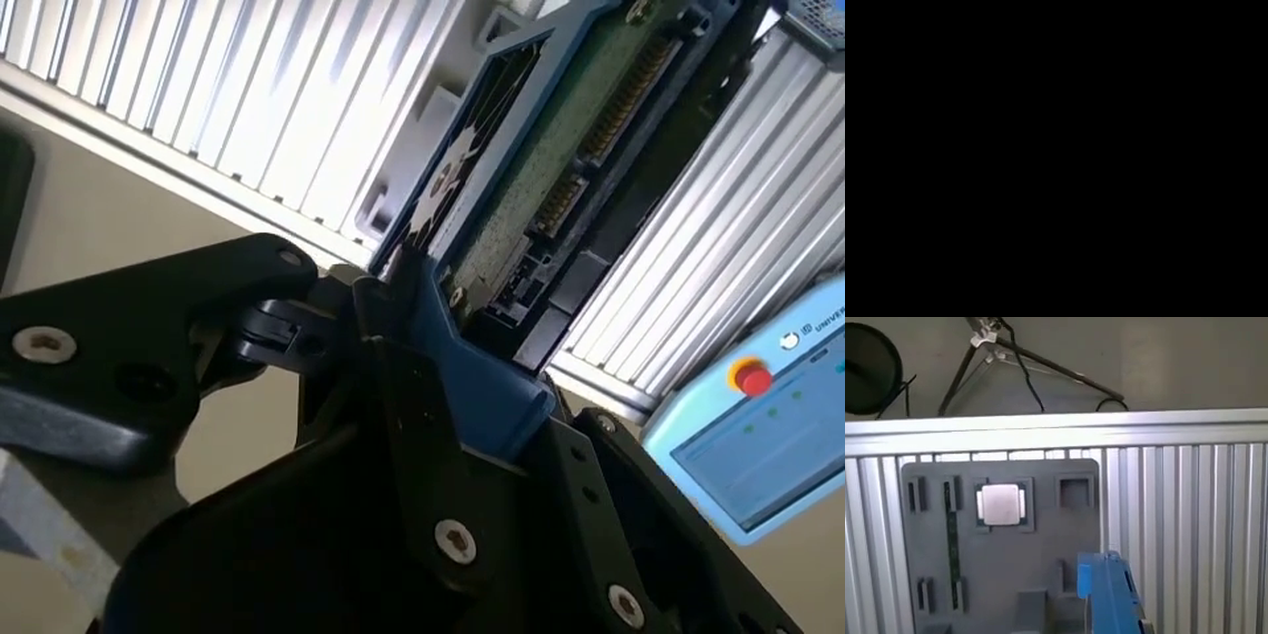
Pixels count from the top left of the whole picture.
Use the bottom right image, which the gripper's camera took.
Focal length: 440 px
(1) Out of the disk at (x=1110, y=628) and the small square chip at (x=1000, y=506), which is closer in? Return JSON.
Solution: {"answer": "disk"}
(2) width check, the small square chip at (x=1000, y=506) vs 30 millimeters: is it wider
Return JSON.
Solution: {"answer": true}
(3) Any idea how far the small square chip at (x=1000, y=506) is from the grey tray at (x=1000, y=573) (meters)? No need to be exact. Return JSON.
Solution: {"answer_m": 0.07}
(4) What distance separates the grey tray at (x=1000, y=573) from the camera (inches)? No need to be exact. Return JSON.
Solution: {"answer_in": 19}
